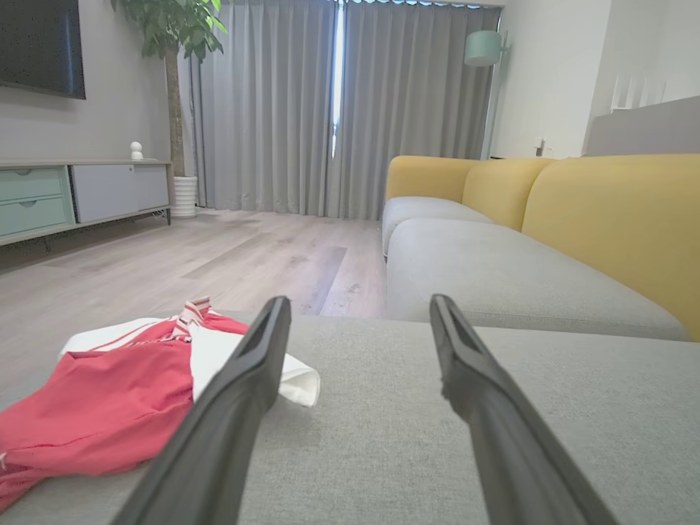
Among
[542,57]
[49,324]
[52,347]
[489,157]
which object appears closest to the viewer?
[52,347]

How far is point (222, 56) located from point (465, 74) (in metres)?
2.363

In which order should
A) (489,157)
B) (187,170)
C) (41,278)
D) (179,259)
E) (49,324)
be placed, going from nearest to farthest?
(49,324) → (41,278) → (179,259) → (489,157) → (187,170)

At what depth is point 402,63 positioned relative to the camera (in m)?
3.459

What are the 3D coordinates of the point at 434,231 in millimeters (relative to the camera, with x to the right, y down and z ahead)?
(314, -114, 1320)

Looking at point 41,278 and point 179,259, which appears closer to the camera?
point 41,278

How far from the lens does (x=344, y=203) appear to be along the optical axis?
3.825m

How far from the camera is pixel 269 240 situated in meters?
2.552

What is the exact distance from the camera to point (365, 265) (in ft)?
6.952

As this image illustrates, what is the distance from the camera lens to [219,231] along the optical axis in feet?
9.118

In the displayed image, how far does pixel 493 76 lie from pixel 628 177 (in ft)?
9.533

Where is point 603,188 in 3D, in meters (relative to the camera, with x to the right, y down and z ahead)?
(0.788, -0.231, 1.082)

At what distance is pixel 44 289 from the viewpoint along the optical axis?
4.929ft

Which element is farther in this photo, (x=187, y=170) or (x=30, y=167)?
(x=187, y=170)

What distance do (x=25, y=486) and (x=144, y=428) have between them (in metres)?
0.075

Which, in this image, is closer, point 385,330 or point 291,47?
point 385,330

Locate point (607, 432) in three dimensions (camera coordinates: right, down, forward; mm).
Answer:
(217, 143, 282)

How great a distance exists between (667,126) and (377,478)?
5.337 feet

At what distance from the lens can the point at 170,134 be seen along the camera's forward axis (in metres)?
3.084

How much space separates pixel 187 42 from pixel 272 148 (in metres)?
1.149

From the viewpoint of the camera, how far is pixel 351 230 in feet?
10.462

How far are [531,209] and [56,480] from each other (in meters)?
1.746

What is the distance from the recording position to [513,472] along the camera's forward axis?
0.059 m
